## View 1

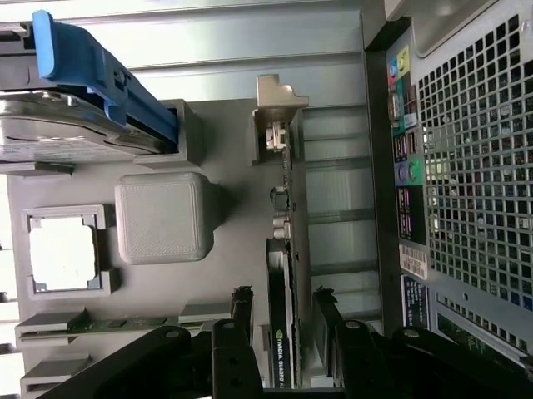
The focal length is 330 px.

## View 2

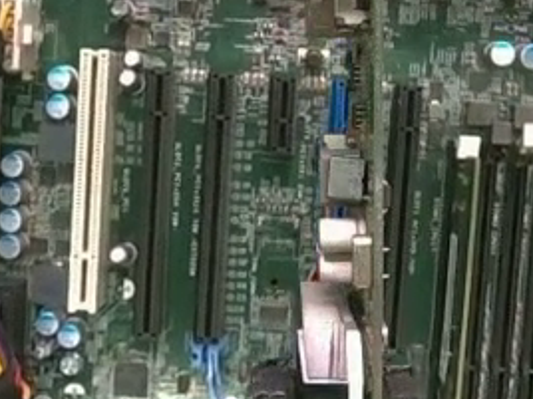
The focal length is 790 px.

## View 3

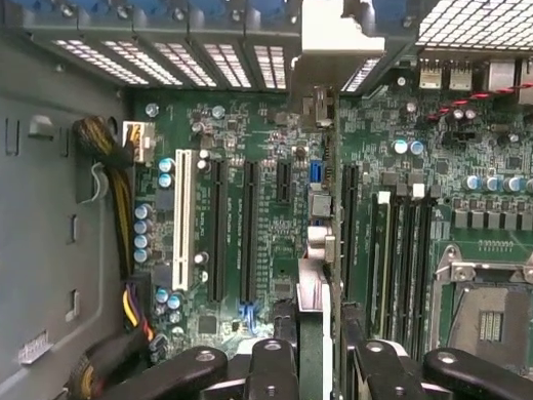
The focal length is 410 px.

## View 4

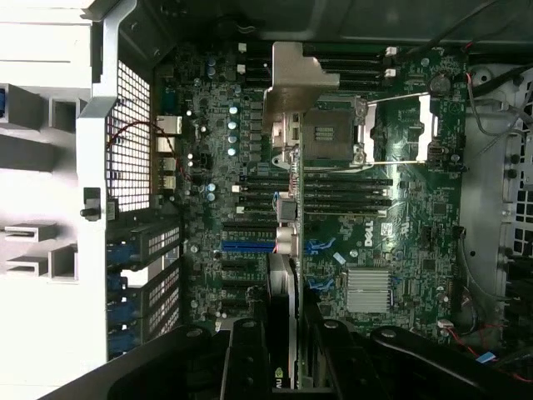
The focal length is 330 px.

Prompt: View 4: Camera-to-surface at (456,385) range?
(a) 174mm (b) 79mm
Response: (b) 79mm

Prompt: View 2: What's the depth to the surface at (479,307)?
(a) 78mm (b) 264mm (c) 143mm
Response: (b) 264mm

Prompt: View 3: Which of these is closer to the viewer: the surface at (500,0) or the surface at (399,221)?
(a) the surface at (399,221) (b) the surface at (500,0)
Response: (b) the surface at (500,0)

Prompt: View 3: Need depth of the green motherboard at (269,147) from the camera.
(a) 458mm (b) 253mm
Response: (b) 253mm

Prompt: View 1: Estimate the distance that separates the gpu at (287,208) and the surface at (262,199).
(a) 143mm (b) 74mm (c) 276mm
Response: (b) 74mm

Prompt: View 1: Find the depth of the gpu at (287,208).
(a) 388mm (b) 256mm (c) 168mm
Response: (c) 168mm

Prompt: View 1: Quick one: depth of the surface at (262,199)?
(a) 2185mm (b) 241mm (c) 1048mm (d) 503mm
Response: (b) 241mm

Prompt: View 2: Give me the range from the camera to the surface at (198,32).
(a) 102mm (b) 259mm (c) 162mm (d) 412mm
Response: (b) 259mm

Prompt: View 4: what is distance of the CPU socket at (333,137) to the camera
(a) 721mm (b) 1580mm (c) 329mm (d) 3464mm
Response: (c) 329mm

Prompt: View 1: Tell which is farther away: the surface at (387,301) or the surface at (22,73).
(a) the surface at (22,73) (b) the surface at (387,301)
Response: (b) the surface at (387,301)

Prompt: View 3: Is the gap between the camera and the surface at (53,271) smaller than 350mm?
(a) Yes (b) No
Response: (a) Yes

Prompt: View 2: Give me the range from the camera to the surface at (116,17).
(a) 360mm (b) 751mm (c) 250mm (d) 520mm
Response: (c) 250mm

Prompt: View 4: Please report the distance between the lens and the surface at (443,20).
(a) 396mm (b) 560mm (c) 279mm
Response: (c) 279mm

